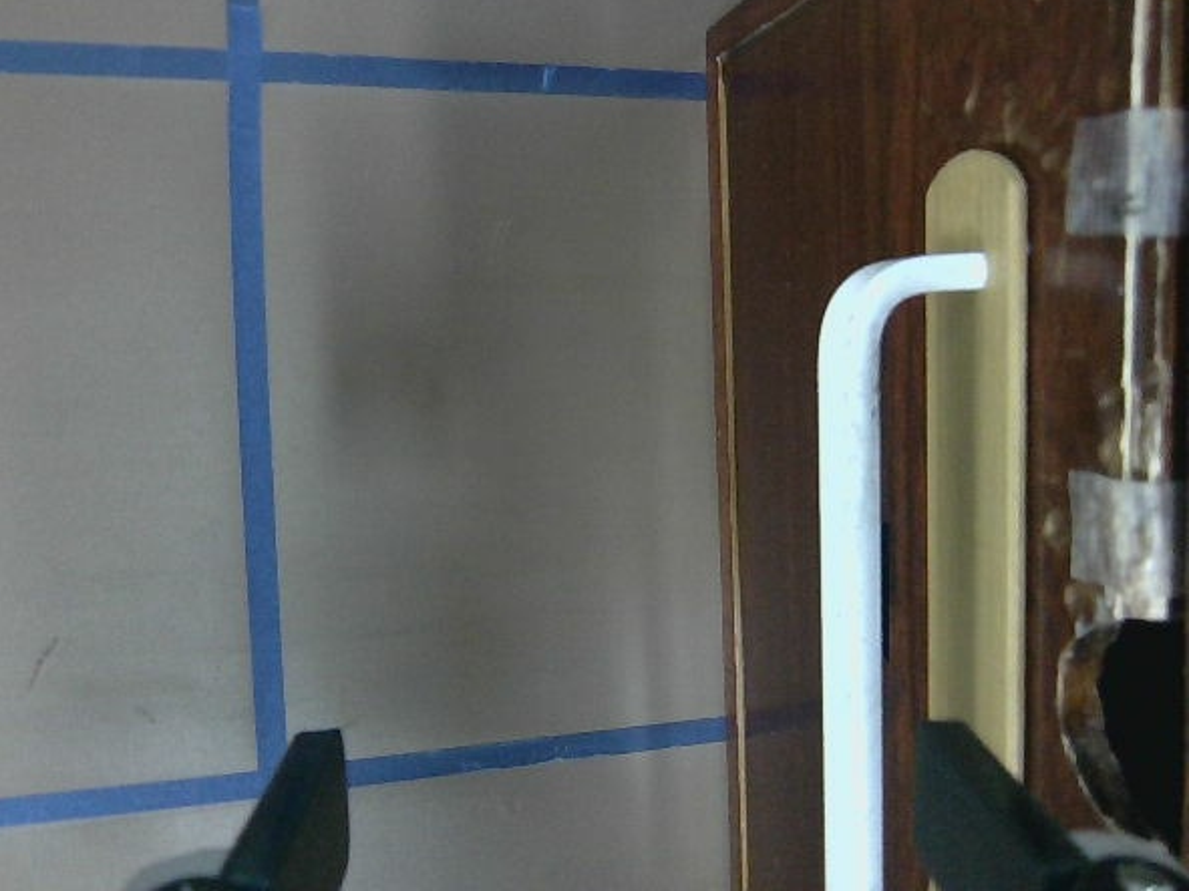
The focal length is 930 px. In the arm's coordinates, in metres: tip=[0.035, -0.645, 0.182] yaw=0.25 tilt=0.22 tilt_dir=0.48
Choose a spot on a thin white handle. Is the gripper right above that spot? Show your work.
Thin white handle: at (860, 306)
Where the gripper would land: (483, 544)
Error right in the image ≈ 0.057 m
Error up in the image ≈ 0.075 m
Image right, in the arm's axes = (cos(yaw), sin(yaw)) = (cos(0.25), sin(0.25)) = (0.969, 0.247)
Image up, in the arm's axes = (-sin(yaw), cos(yaw)) = (-0.247, 0.969)
Move = error right * image right + error up * image up = 0.057 * (0.969, 0.247) + 0.075 * (-0.247, 0.969) = (0.037, 0.087) m
New position = tip + move = (0.035, -0.645) + (0.037, 0.087) = (0.072, -0.558) m
Length of the move = sqrt(0.037^2 + 0.087^2) = 0.095 m
Lined up (within 0.02 m)? 0.095 >= 0.02, so no
